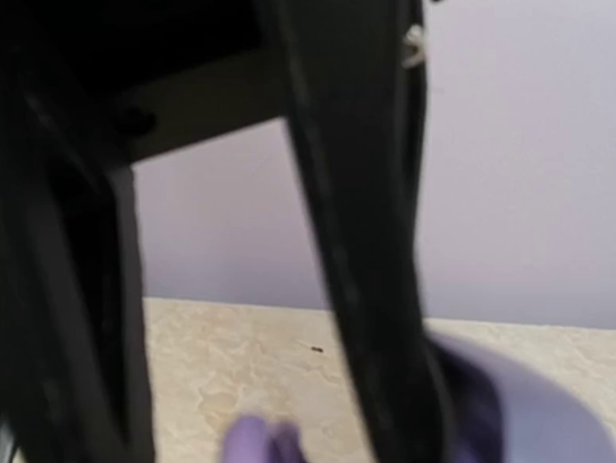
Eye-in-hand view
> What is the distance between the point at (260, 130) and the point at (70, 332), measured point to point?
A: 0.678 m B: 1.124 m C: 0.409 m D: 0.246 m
A
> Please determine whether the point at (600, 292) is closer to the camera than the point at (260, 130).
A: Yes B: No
B
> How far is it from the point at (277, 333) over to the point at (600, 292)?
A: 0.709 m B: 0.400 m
B
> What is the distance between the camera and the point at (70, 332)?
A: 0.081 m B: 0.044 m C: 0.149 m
A
